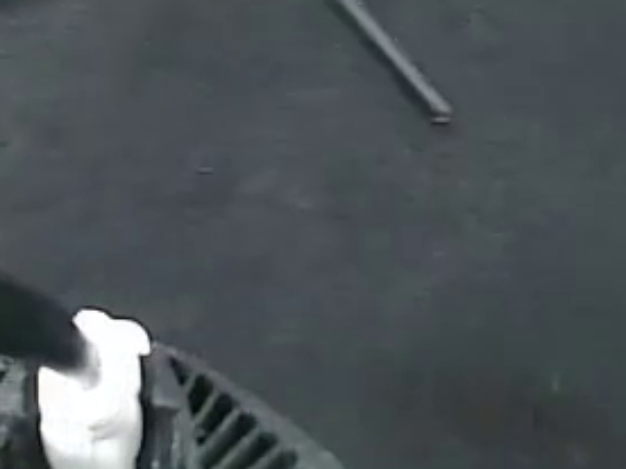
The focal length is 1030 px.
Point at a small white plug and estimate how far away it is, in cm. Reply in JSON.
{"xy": [89, 411], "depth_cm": 12.0}
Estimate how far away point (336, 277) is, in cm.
23.1
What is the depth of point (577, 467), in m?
0.21
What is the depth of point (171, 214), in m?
0.24
